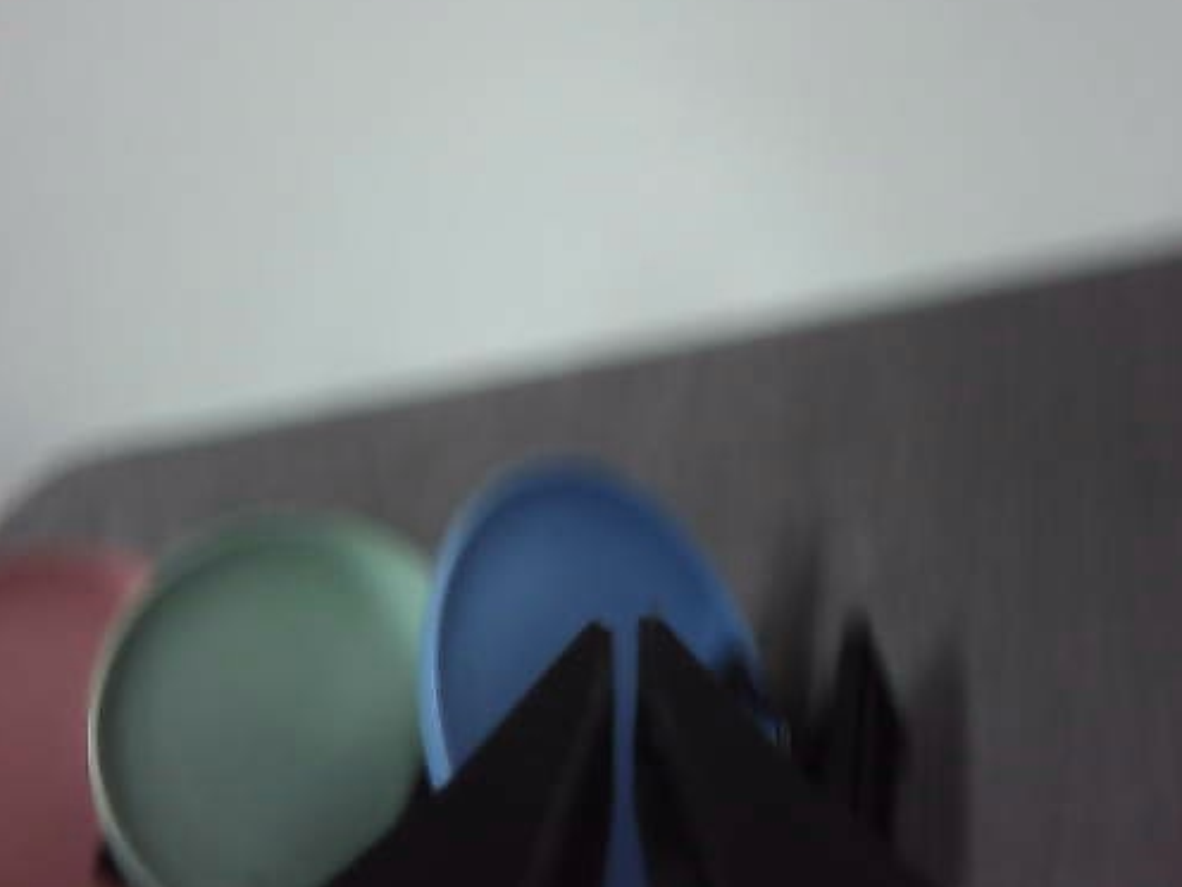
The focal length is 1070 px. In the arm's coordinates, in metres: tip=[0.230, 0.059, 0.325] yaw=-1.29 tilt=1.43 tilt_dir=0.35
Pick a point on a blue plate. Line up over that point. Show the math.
Blue plate: pixel (556, 547)
Where the gripper would land: below the image
Error right in the image ~ -0.093 m
Error up in the image ~ 0.242 m
Image right, in the arm's axes = (cos(yaw), sin(yaw)) = (cos(-1.29), sin(-1.29)) = (0.277, -0.961)
Image up, in the arm's axes = (-sin(yaw), cos(yaw)) = (0.961, 0.277)
Move = error right * image right + error up * image up = -0.093 * (0.277, -0.961) + 0.242 * (0.961, 0.277) = (0.207, 0.156) m
New position = tip + move = (0.230, 0.059) + (0.207, 0.156) = (0.437, 0.215) m
Length of the move = sqrt(0.207**2 + 0.156**2) = 0.259 m
Lined up before moving (within 0.02 m)? 0.259 >= 0.02, so no
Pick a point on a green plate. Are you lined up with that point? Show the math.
Green plate: pixel (253, 737)
Where the gripper would land: below the image
Error right in the image ~ -0.244 m
Error up in the image ~ 0.225 m
Image right, in the arm's axes = (cos(yaw), sin(yaw)) = (cos(-1.29), sin(-1.29)) = (0.277, -0.961)
Image up, in the arm's axes = (-sin(yaw), cos(yaw)) = (0.961, 0.277)
Move = error right * image right + error up * image up = -0.244 * (0.277, -0.961) + 0.225 * (0.961, 0.277) = (0.149, 0.297) m
New position = tip + move = (0.230, 0.059) + (0.149, 0.297) = (0.379, 0.356) m
Length of the move = sqrt(0.149**2 + 0.297**2) = 0.332 m
Lined up (within 0.02 m)? 0.332 >= 0.02, so no
